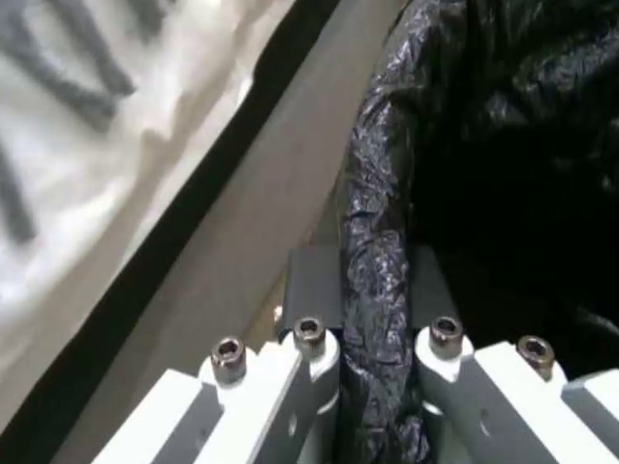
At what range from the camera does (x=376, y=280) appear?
10.3 cm

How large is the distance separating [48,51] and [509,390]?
1.083ft

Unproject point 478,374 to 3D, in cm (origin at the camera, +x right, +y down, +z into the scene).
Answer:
(3.4, 2.2, 8.1)

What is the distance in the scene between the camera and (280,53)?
0.620 metres

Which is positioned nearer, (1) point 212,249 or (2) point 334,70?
(1) point 212,249

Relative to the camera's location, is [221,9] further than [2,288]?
Yes

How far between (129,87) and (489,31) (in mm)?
288

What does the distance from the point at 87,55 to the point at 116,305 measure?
17.9 cm

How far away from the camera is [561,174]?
6.60 inches

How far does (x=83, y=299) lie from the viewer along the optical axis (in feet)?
1.094

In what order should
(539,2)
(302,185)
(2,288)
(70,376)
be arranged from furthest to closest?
(302,185) > (70,376) > (2,288) > (539,2)

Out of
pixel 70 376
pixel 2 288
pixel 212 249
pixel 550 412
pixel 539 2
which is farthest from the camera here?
pixel 212 249

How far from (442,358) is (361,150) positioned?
0.164 ft

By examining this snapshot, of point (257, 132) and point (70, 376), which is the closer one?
point (70, 376)

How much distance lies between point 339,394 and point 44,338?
0.965 ft

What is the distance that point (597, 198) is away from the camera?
0.168m

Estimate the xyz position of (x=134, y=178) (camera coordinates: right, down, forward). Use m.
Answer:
(-0.149, -0.034, 0.349)

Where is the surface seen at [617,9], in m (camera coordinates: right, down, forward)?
(0.106, -0.057, 0.136)

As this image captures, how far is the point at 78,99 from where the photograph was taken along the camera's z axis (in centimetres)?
30.0

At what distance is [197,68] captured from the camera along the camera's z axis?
0.390 m

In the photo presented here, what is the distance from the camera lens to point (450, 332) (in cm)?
9.5

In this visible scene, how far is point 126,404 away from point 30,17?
1.040 ft

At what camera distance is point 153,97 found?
1.157ft
